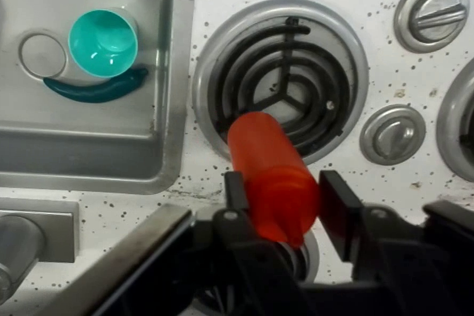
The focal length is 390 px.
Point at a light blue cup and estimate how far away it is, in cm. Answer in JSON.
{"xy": [102, 36], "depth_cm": 29.4}
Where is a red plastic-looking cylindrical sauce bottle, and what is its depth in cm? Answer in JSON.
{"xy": [282, 188], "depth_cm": 15.9}
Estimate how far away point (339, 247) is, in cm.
14.1
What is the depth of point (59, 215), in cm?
31.8
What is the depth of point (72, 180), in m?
0.32
